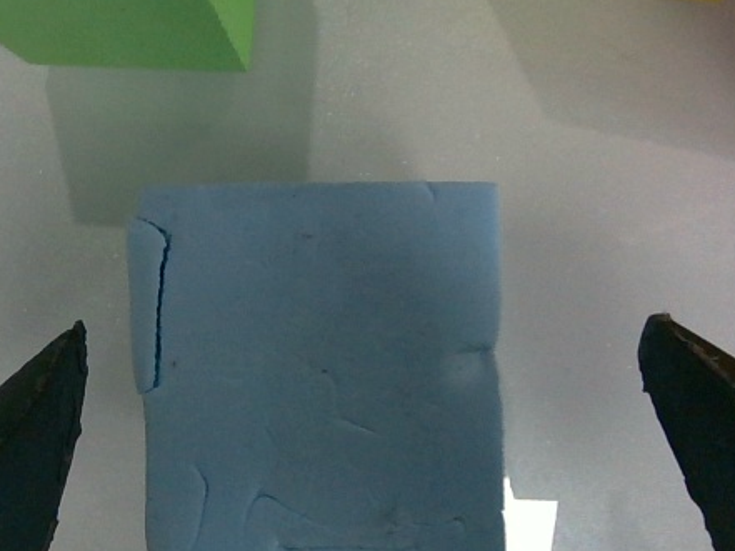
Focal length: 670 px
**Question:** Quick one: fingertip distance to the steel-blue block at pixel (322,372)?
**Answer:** Roughly 0.3in.

